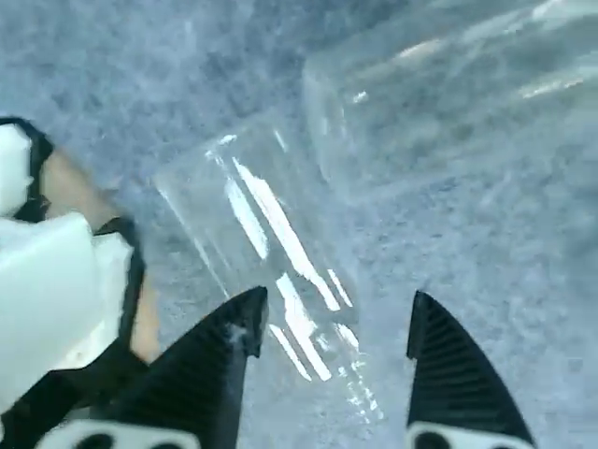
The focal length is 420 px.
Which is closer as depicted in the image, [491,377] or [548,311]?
[491,377]

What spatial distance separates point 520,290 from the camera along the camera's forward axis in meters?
0.145

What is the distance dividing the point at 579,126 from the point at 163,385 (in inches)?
5.04

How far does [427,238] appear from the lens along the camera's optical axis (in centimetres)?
14.4

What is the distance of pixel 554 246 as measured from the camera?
0.136 m

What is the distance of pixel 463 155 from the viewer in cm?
13.0

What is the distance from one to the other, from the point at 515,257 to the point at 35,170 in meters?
0.181

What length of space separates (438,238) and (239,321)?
0.074m

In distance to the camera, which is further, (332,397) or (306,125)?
(332,397)

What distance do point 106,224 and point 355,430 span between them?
0.137 meters

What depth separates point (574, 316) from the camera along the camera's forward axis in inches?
5.70

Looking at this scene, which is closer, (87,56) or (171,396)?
(171,396)

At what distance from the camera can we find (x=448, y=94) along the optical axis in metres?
0.124

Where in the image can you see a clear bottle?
(253, 225)

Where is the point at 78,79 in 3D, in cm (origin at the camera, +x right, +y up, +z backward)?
(-7.9, 5.0, -14.5)

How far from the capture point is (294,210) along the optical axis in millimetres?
149

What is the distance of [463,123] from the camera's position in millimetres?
127

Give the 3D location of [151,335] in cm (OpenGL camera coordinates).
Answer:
(-7.0, -4.9, -18.7)
